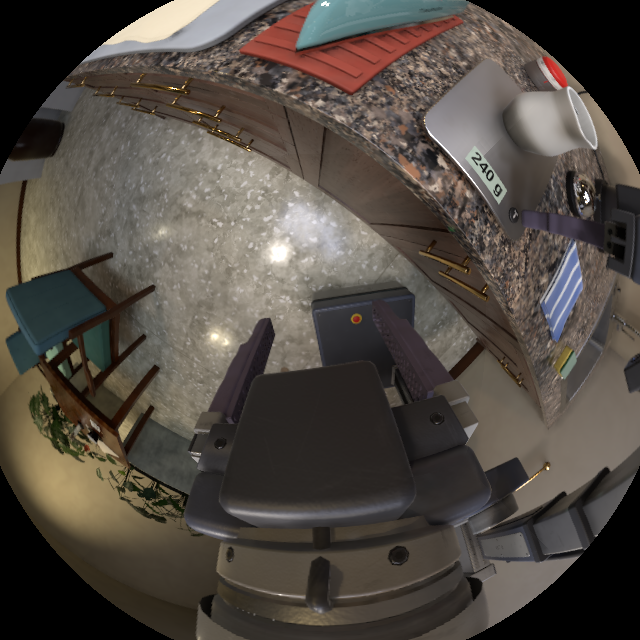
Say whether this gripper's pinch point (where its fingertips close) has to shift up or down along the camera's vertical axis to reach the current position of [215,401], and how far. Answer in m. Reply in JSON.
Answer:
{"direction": "down", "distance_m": 0.040}

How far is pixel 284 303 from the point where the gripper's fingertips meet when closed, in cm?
103.0

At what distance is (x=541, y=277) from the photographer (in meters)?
0.19

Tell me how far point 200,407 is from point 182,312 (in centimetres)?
94.5

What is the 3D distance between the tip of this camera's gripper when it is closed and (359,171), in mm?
343

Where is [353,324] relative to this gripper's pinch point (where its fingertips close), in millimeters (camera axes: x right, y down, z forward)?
(150, 22, 780)

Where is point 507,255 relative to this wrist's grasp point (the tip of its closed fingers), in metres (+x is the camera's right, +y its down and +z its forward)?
(0.227, -0.077, 0.010)

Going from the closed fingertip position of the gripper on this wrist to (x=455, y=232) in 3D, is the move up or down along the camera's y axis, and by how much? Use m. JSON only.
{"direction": "up", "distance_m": 0.094}

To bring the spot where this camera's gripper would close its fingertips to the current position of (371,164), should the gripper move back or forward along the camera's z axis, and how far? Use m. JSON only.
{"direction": "forward", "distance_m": 0.106}

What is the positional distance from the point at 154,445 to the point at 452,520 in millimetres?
2732

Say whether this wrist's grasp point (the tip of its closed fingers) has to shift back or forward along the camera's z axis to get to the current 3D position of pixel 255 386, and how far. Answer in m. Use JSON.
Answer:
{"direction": "back", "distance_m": 0.122}

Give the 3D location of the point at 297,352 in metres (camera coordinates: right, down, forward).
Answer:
(-0.142, 0.205, 1.322)

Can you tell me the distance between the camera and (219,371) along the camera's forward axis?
4.561ft

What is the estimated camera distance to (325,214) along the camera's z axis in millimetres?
968

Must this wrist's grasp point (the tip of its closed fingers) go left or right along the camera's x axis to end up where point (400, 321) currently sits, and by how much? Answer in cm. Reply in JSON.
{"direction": "right", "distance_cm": 4.8}

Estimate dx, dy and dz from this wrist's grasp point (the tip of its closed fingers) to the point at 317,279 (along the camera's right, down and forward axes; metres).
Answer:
(-0.015, -0.215, 0.950)

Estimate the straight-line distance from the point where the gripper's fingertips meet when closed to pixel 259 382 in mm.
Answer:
123

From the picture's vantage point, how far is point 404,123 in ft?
0.41

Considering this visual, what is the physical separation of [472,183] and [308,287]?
3.364 ft

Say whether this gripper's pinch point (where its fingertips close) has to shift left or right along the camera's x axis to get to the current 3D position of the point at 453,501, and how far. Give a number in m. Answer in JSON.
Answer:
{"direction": "right", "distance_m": 0.028}
